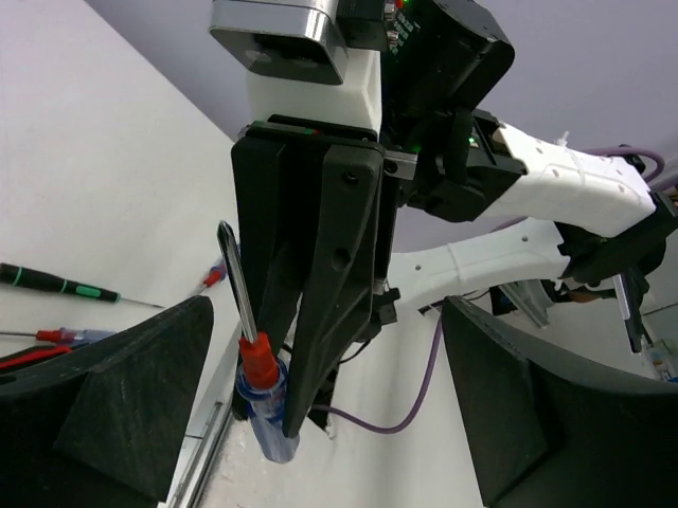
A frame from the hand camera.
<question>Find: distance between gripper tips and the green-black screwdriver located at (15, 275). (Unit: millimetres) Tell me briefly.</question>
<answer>Looks like 323 mm.</answer>
